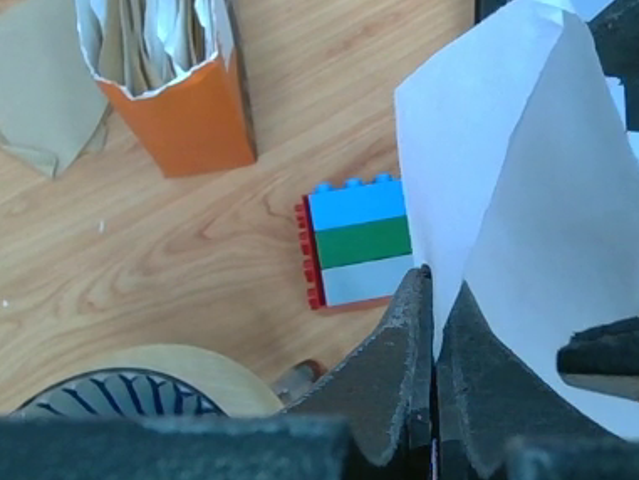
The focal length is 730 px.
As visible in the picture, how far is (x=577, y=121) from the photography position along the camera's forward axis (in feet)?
0.40

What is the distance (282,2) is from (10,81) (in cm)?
17.0

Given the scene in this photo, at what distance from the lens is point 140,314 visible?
430mm

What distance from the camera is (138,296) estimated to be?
0.43m

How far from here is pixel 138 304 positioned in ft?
1.42

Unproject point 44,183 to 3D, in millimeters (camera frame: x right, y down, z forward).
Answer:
(-157, -34, 452)

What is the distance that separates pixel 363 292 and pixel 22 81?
25.1 cm

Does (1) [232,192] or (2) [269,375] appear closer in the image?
(2) [269,375]

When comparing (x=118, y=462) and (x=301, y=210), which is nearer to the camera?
(x=118, y=462)

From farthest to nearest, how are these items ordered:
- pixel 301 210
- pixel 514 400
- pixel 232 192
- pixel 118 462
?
pixel 232 192
pixel 301 210
pixel 514 400
pixel 118 462

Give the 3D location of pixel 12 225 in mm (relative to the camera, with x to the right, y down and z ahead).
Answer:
(-172, -9, 447)

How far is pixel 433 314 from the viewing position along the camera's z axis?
117 mm

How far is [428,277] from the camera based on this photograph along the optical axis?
135mm

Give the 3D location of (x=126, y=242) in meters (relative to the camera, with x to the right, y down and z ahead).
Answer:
(-0.108, 0.001, 0.441)

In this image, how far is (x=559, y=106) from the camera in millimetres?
121

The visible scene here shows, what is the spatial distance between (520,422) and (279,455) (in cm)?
4.8

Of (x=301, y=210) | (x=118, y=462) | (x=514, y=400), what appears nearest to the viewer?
(x=118, y=462)

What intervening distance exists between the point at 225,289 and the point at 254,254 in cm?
2.5

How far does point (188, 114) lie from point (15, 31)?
0.18 metres

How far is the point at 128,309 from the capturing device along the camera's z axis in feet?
1.41

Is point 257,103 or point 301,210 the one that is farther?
point 257,103

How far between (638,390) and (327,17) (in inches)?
16.26

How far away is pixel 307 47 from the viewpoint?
466 millimetres
